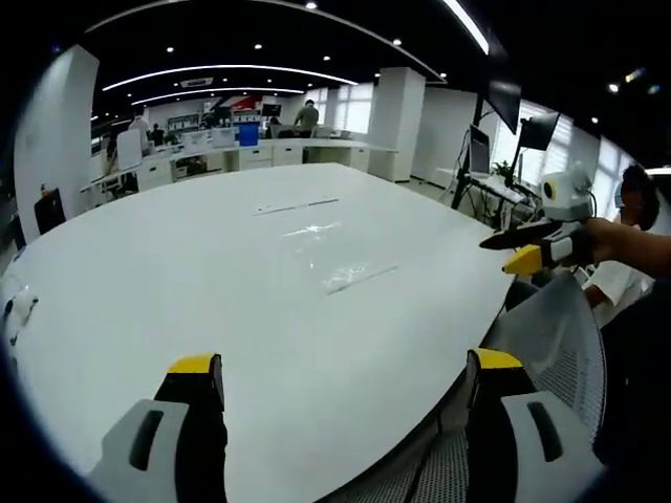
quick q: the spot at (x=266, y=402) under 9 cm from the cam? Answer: no
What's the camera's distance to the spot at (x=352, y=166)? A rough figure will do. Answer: 306 cm
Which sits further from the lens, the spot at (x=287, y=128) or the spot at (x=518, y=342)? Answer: the spot at (x=287, y=128)
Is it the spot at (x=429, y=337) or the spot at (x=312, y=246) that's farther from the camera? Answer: the spot at (x=312, y=246)
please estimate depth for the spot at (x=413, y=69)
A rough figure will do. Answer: 308 cm
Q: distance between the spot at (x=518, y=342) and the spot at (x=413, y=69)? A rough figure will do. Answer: 485 cm
